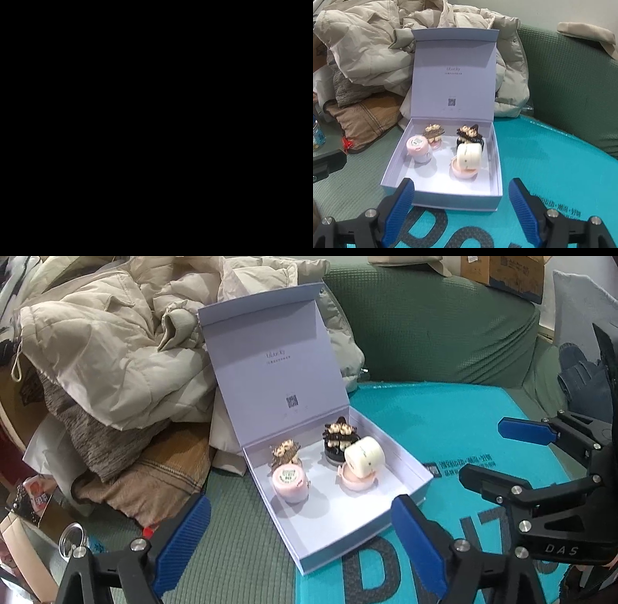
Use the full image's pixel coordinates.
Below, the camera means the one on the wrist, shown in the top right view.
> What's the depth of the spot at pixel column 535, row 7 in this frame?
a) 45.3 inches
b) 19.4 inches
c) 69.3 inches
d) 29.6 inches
b
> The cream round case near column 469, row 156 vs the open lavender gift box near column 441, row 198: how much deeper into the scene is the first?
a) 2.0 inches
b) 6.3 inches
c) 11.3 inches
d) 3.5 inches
a
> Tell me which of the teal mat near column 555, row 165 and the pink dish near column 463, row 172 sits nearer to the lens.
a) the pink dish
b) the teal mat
a
